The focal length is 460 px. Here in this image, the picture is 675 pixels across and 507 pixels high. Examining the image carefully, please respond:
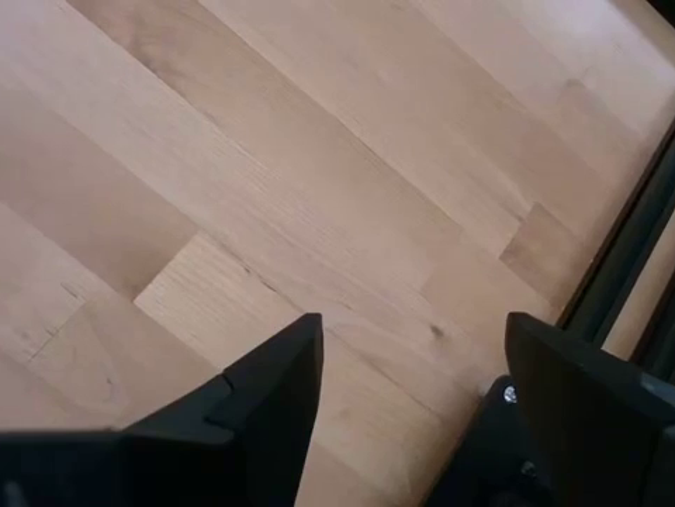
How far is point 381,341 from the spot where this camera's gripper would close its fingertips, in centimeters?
13.9

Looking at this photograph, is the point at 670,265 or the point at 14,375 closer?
the point at 14,375

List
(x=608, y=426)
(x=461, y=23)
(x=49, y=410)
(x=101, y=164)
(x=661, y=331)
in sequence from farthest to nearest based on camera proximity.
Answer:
(x=461, y=23), (x=661, y=331), (x=101, y=164), (x=49, y=410), (x=608, y=426)

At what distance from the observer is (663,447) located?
5.4cm

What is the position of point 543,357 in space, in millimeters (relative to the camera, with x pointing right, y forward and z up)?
(40, 84, -20)

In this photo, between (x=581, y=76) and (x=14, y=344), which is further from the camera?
(x=581, y=76)

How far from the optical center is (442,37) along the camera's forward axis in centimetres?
28.4

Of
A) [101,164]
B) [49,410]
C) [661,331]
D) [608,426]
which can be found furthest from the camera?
[661,331]

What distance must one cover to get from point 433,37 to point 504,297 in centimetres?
16.9

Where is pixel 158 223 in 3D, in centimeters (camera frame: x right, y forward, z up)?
(-8.8, 23.4, 1.5)

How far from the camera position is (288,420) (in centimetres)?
7.6

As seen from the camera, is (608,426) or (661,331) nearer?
(608,426)

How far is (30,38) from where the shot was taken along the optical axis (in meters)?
0.237

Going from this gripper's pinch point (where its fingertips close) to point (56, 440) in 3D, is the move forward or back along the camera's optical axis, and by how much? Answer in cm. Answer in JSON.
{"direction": "back", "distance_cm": 7.2}

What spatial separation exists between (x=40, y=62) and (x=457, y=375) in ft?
0.877

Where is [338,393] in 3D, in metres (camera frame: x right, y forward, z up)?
(0.001, 0.235, -0.072)

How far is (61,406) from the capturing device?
0.213 meters

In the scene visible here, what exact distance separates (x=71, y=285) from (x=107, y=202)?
42 mm

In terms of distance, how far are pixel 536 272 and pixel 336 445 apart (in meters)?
0.154

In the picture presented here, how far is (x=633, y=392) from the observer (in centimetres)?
6.3

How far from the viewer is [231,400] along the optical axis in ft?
0.212

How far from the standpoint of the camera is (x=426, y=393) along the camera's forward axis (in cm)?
24.3

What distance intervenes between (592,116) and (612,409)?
11.59 inches

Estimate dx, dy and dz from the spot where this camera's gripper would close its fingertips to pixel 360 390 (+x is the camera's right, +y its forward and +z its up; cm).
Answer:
(-0.8, 13.0, -5.3)

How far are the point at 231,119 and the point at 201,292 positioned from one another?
9.3cm

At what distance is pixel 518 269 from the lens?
10.50 inches

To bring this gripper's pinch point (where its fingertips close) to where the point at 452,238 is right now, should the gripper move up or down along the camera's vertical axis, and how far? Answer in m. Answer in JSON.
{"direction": "up", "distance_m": 0.027}
